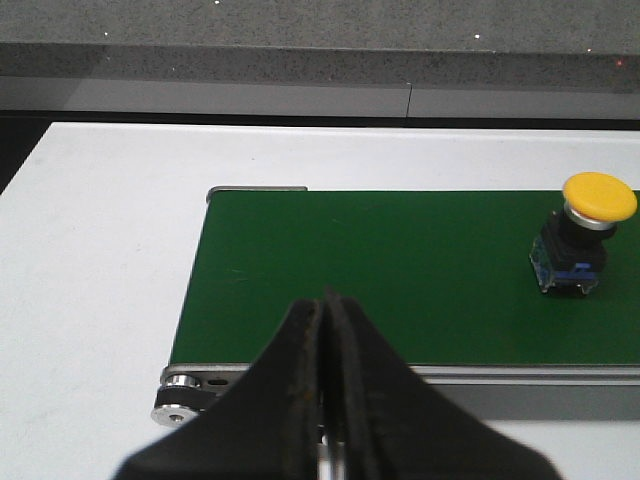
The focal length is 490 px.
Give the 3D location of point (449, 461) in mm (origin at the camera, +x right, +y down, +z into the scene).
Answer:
(15, 28, 57)

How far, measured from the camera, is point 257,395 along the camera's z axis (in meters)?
0.073

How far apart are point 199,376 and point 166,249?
0.178m

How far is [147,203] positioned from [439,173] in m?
0.296

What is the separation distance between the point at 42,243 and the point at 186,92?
222 mm

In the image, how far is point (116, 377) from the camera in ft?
1.153

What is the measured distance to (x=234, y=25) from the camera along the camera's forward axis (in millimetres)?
541

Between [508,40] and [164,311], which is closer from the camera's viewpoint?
[164,311]

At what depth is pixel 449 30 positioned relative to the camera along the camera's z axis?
533mm

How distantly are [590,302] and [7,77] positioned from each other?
0.607m

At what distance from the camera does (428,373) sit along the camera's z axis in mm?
283

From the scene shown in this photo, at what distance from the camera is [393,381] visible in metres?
0.078

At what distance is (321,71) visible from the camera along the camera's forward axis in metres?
0.524

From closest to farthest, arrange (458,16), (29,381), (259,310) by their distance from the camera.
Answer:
(259,310) < (29,381) < (458,16)

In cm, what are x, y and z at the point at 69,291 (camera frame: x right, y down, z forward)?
(-20.5, 6.0, 40.4)

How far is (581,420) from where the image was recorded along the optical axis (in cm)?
32.8

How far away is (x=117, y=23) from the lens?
1.780 ft

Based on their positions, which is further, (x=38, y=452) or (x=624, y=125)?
(x=624, y=125)

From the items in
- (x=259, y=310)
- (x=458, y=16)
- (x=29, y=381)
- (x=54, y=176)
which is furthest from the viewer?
(x=458, y=16)

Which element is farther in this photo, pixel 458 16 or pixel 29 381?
pixel 458 16

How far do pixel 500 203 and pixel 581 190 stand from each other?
106mm

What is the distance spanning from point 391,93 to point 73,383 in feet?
1.346

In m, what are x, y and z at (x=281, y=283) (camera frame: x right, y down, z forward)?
(-0.026, 0.044, 0.327)
